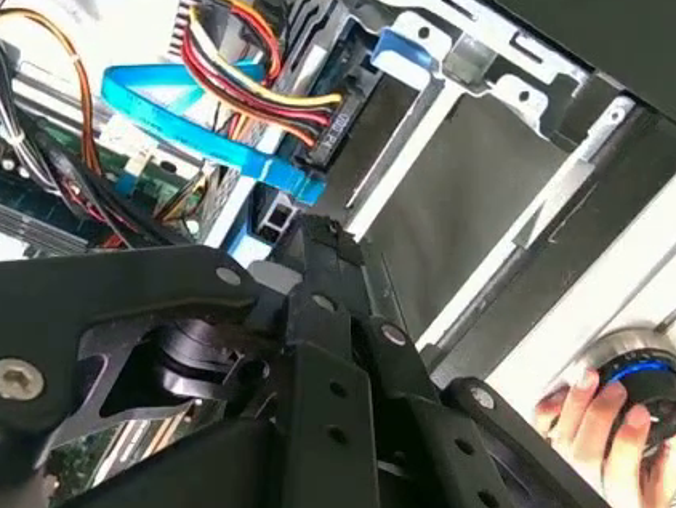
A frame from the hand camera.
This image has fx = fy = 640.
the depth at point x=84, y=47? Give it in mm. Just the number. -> 318
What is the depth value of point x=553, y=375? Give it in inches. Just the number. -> 18.2
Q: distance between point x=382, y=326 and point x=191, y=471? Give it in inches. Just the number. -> 2.6
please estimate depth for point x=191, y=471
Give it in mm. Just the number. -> 71
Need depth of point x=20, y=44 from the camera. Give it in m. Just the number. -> 0.310
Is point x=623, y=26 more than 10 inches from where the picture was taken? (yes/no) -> No
